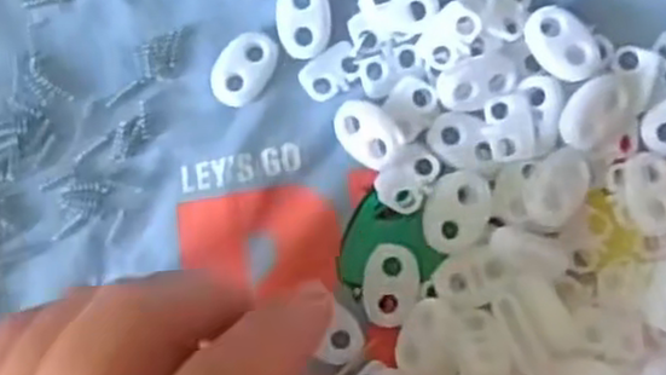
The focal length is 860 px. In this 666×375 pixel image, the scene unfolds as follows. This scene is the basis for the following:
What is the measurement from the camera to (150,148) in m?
0.25

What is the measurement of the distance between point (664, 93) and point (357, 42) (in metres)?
0.09

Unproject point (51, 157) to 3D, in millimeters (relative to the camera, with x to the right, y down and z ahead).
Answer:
(-82, -8, 245)

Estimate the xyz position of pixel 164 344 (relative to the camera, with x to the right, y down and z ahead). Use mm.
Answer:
(-36, 33, 184)

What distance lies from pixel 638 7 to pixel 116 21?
0.15 meters

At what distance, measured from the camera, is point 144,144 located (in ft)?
0.81

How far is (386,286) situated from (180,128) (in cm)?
7.3

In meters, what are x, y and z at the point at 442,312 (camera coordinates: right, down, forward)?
(0.028, 0.032, 0.230)

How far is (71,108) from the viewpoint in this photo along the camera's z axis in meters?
0.24

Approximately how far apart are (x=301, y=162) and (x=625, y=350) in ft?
0.33

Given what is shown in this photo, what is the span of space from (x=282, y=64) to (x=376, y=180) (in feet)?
0.14

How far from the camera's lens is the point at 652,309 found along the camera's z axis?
0.777 ft

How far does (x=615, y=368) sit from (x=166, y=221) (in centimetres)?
12.7

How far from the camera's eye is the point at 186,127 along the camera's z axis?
9.68 inches

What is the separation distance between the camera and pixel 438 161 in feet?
0.80

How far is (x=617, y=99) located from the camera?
238mm

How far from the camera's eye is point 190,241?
243mm

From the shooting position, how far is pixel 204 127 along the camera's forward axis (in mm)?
245
